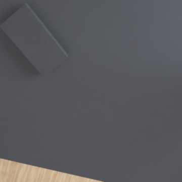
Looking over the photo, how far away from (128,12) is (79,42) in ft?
0.280

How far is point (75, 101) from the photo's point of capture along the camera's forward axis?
373mm

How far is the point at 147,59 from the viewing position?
1.183ft

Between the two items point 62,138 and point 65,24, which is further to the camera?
point 62,138

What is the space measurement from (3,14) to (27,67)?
85mm

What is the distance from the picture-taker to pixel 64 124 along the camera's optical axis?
0.386 m

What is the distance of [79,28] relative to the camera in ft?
1.099

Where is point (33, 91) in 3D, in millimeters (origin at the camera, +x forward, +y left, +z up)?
(361, 97, -1)

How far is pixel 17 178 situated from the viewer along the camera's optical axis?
114.7cm

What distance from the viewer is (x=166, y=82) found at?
37.7 cm

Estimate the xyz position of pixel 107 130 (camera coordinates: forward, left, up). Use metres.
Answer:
(0.397, -0.030, -0.070)

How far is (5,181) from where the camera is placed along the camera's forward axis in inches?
45.20

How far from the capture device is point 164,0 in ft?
1.094

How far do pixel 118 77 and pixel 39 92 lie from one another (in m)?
0.134

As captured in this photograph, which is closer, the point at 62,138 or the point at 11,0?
the point at 11,0

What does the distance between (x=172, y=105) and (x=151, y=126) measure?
5.1 cm
